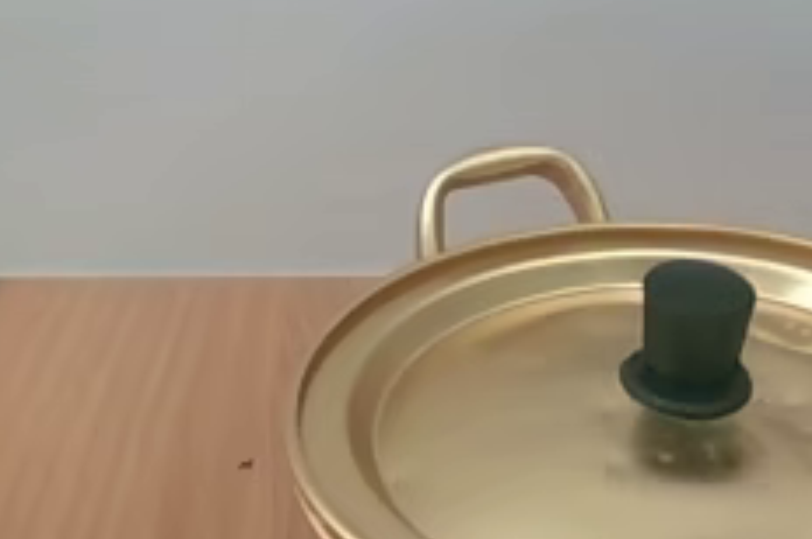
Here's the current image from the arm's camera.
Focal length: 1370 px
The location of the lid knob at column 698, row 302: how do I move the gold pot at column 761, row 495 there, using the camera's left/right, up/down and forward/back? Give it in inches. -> 0.4 inches to the left; 1.5 inches up; 0.5 inches forward.
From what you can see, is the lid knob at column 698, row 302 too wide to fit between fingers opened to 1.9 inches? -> No.
